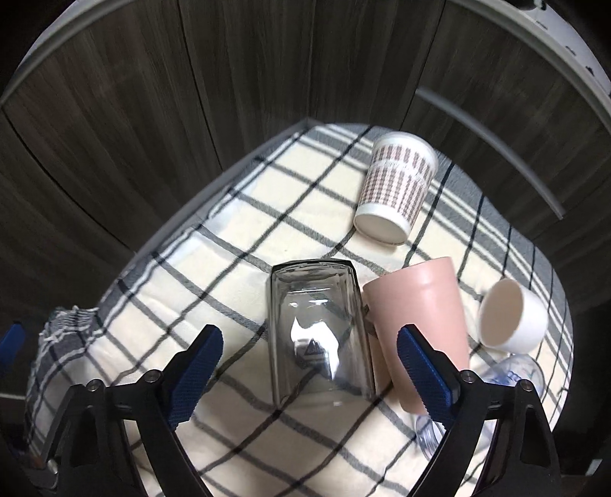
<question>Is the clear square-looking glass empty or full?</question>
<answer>Empty.</answer>
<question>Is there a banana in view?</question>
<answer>No, there is no banana in view.</answer>
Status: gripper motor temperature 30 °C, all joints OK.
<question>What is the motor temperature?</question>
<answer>30 °C.</answer>
<question>Would you say the patterned paper cup at (393, 187) or the checked cloth at (236, 237) is farther from the camera?</question>
<answer>checked cloth</answer>
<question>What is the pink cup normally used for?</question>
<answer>It is normally used for holding drinks.</answer>
